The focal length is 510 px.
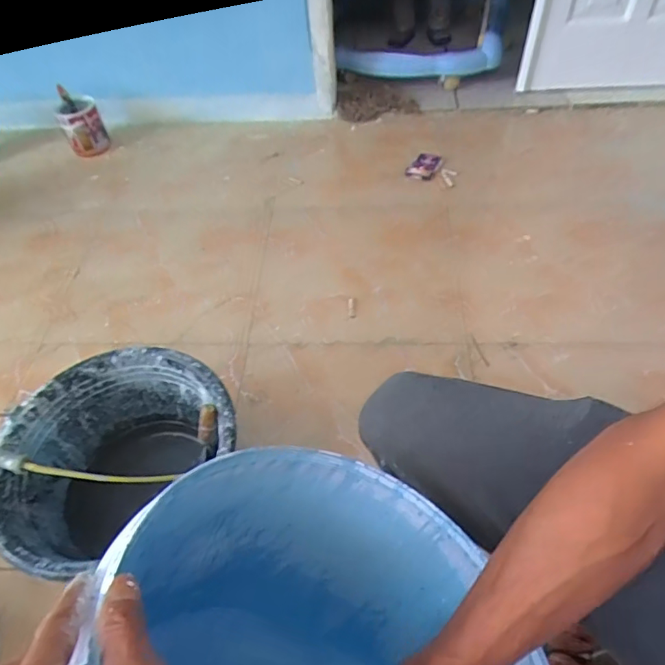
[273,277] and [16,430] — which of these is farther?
[273,277]

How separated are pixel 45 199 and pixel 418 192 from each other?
2.905 feet

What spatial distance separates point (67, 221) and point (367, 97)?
0.921 m

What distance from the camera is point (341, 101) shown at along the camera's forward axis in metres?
1.542

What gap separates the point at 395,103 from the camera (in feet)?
4.822

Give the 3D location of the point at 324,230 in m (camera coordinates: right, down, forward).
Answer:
(-0.018, -0.231, 1.152)

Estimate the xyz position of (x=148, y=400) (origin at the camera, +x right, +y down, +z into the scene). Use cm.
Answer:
(-28.0, 10.4, 77.1)

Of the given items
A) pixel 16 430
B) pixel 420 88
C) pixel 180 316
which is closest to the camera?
pixel 16 430

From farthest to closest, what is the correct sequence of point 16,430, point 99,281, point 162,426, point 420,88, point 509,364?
point 420,88 > point 99,281 > point 509,364 > point 162,426 > point 16,430

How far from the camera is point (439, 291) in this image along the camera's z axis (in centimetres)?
102.4

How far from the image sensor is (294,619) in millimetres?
517

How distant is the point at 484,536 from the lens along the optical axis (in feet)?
1.560

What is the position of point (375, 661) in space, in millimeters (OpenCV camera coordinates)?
(41, 317, 487)

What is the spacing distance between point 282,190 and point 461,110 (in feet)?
2.108

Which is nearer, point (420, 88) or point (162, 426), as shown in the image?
point (162, 426)

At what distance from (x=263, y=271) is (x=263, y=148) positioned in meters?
0.458

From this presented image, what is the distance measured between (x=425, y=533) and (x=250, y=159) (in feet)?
3.492

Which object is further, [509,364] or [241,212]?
[241,212]

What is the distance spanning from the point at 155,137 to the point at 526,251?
3.333 ft

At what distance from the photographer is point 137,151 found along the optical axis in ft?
4.474

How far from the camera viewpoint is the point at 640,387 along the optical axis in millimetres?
846

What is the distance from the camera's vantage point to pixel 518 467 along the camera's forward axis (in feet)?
1.510

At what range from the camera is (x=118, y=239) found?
118.7 cm
